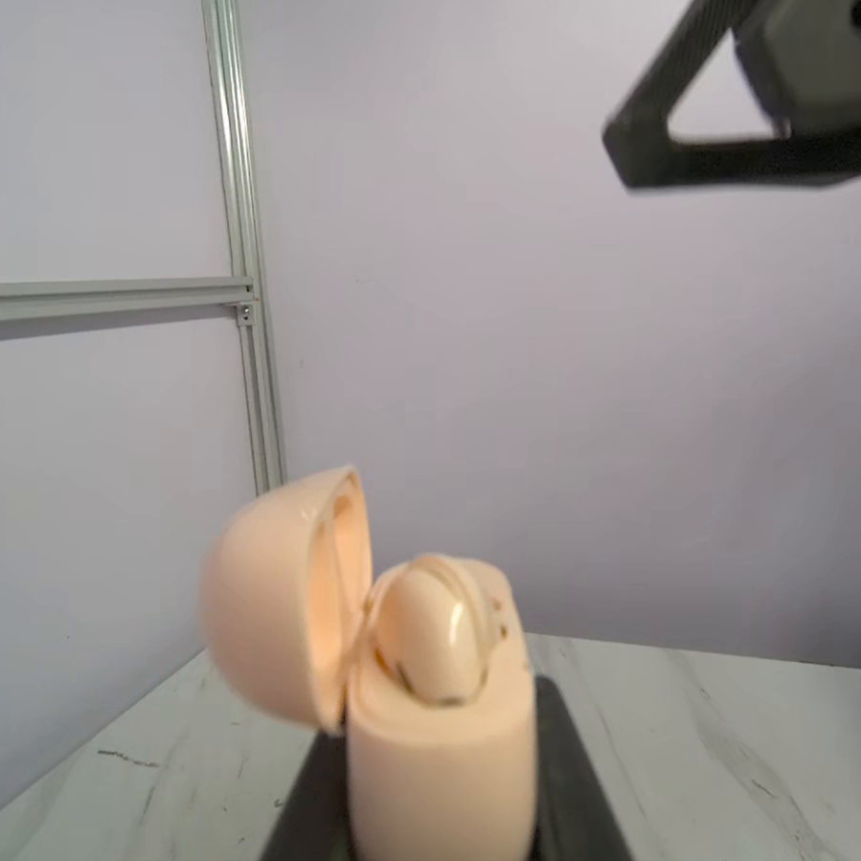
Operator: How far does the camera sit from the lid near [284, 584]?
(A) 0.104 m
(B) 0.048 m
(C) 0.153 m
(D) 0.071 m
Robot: (D) 0.071 m
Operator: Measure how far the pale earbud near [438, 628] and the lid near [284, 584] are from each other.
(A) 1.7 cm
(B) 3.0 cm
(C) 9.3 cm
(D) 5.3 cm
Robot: (A) 1.7 cm
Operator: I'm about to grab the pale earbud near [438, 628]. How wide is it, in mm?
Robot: 13 mm
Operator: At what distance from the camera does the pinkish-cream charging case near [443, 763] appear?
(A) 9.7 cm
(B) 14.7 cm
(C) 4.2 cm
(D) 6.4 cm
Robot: (D) 6.4 cm
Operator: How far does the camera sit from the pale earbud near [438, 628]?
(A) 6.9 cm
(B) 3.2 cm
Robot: (A) 6.9 cm
